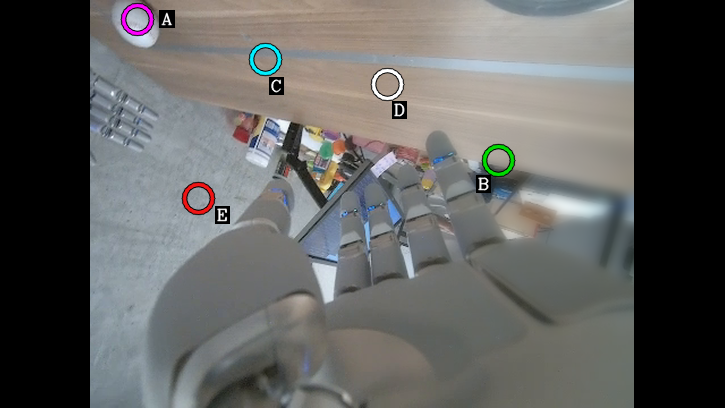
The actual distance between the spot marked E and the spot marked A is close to sixty-three centimetres.
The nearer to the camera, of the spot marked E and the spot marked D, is the spot marked D.
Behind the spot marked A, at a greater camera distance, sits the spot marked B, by sixteen centimetres.
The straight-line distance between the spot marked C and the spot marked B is forty-seven centimetres.
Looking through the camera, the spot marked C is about forty-four centimetres away.
